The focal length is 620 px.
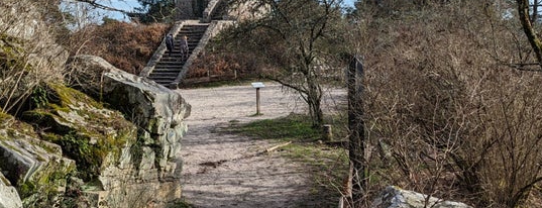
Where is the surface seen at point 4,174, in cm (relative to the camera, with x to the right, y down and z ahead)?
(-238, 63, 547)

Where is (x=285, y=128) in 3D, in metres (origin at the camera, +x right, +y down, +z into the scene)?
(0.37, 0.65, 16.30)

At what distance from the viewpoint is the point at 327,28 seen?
1644cm

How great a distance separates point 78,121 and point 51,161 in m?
1.28

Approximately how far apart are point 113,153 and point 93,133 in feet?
1.24

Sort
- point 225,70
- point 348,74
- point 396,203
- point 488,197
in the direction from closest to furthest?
1. point 396,203
2. point 488,197
3. point 348,74
4. point 225,70

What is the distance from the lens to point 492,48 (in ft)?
31.6

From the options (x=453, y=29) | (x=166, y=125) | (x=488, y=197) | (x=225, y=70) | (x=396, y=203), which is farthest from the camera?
(x=225, y=70)

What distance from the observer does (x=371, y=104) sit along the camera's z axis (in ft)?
28.0

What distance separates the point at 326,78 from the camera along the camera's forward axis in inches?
652

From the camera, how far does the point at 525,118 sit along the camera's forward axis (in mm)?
6624

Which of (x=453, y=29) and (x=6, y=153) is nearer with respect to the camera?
(x=6, y=153)

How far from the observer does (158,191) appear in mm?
8824

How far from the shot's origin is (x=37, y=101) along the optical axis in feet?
24.6

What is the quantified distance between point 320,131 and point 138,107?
7.65 m

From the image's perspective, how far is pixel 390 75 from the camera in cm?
1035

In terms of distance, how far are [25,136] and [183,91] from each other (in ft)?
65.6

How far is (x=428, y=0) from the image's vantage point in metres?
25.6

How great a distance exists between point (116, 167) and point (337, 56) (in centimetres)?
952

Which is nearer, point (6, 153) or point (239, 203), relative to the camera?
point (6, 153)

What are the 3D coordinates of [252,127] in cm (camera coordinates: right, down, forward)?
(-49, 63, 1651)

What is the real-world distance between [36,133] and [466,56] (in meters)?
5.81

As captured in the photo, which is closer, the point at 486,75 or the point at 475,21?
the point at 486,75
